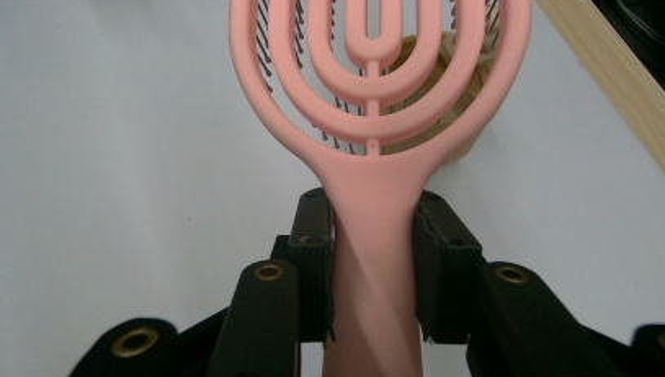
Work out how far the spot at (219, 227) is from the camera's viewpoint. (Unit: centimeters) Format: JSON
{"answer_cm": 24.1}
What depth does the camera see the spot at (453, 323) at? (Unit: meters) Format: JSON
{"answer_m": 0.071}
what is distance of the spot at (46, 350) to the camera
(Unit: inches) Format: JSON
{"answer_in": 8.1}
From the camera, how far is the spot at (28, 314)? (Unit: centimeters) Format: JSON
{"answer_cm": 21.1}
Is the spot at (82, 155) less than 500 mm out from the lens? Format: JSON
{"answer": true}
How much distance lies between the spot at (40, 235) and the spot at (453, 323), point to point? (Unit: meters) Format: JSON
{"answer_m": 0.261}
